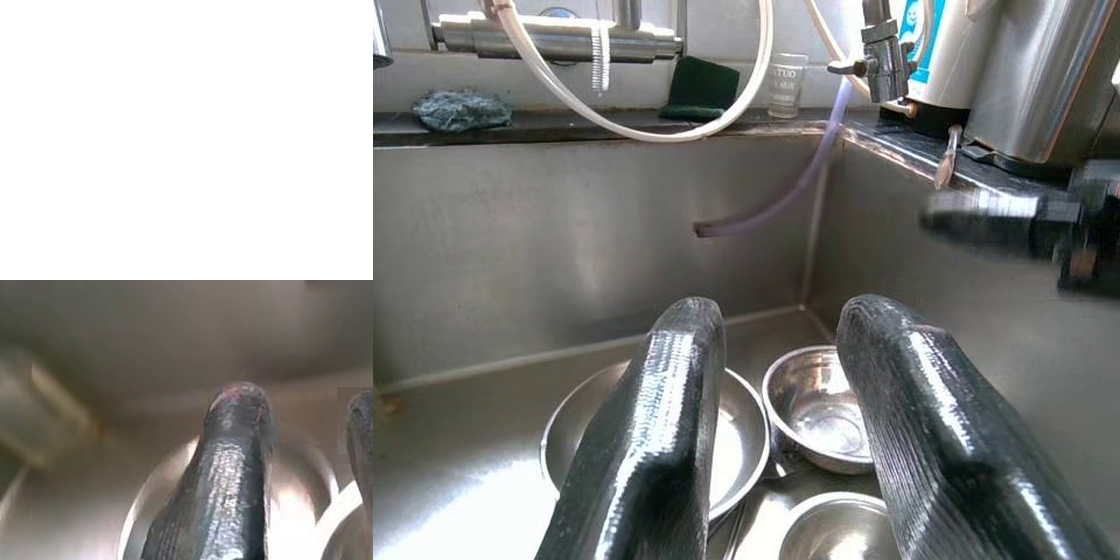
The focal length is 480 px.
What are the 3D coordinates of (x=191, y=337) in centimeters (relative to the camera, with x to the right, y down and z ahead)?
(0.5, -7.5, 43.2)

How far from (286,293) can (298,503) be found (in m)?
0.16

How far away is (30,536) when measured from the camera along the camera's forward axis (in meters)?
0.51

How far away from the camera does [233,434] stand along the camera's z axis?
2.95 inches

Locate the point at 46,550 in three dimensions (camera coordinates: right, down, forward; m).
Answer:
(-0.129, 0.122, 0.487)

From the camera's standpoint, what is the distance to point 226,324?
0.41 m

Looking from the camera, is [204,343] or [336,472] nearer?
[336,472]

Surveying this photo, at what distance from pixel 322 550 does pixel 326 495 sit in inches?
2.20

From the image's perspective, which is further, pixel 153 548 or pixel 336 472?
pixel 336 472

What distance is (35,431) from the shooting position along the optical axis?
0.54 meters

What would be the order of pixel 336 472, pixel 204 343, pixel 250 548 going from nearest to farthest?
pixel 250 548, pixel 336 472, pixel 204 343

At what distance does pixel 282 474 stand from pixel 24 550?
27.2 cm

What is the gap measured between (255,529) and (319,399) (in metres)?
0.37

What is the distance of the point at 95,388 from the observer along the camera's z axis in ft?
1.80

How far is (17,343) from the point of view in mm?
508

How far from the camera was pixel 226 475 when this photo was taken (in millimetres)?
67

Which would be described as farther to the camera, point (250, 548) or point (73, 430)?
point (73, 430)

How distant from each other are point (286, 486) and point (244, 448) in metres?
0.32

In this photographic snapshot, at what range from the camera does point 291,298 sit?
357mm

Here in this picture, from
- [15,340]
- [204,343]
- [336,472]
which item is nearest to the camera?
[336,472]

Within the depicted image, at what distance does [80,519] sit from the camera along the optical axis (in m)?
0.49

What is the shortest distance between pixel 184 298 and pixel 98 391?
195 millimetres

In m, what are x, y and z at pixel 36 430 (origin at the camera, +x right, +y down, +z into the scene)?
(-0.156, 0.010, 0.536)
